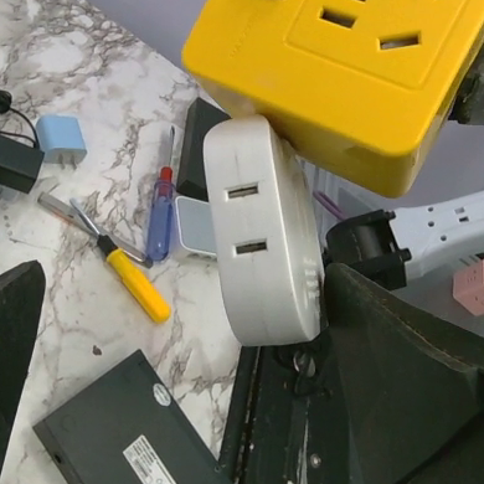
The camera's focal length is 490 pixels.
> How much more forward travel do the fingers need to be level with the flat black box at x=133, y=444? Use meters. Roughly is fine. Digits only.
0.02
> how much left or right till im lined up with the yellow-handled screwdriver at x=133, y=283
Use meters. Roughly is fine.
left 0.06
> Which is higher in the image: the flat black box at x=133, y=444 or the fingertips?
the fingertips
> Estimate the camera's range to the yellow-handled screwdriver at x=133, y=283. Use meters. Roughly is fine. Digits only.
0.46
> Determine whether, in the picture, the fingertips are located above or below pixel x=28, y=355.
above
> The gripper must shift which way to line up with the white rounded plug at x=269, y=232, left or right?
right
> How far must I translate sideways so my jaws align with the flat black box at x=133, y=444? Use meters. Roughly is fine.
left 0.05
